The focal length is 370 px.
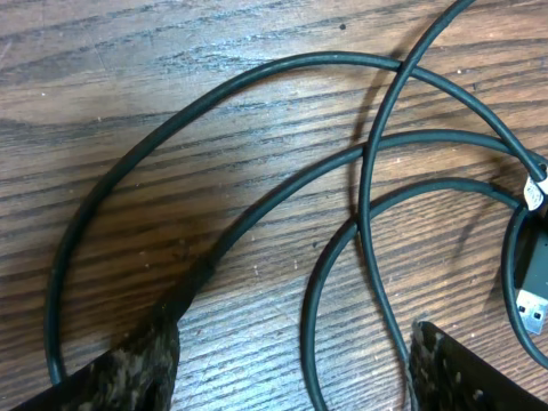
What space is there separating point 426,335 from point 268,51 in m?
0.09

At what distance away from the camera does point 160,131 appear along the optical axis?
10.3 centimetres

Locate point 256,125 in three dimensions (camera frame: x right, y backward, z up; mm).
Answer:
(-5, -111, 24)

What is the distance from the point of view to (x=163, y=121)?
0.10 metres

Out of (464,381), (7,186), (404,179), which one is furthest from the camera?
(404,179)

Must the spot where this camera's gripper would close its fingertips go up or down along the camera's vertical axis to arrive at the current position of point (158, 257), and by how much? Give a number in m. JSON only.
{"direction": "up", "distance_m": 0.019}

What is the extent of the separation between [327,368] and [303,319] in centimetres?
2.1

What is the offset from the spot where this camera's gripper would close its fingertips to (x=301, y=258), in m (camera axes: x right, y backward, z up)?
(0.003, -0.024, 0.017)

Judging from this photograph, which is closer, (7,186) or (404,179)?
(7,186)

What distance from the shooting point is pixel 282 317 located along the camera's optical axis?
4.72 inches

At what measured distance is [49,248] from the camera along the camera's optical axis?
103 millimetres

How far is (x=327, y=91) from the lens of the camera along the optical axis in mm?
114

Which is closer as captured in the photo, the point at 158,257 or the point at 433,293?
the point at 158,257

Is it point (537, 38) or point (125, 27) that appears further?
point (537, 38)

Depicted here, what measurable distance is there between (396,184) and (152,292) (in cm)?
8.4

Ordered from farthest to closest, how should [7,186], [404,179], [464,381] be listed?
[404,179], [7,186], [464,381]

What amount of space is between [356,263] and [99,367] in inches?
3.21

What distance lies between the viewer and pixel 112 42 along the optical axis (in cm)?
10.0

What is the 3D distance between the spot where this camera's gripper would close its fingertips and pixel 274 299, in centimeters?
2.5

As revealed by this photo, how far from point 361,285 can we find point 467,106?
0.07m

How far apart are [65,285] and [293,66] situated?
87 mm

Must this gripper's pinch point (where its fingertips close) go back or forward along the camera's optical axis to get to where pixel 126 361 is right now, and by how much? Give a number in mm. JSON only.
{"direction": "back", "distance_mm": 24}

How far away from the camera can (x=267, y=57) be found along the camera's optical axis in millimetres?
109

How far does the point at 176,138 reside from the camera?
107 millimetres

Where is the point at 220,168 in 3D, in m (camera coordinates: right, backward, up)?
(-0.015, -0.110, 0.011)

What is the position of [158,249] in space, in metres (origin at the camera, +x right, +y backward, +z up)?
(-0.033, -0.109, -0.013)

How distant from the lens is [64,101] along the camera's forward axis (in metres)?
0.10
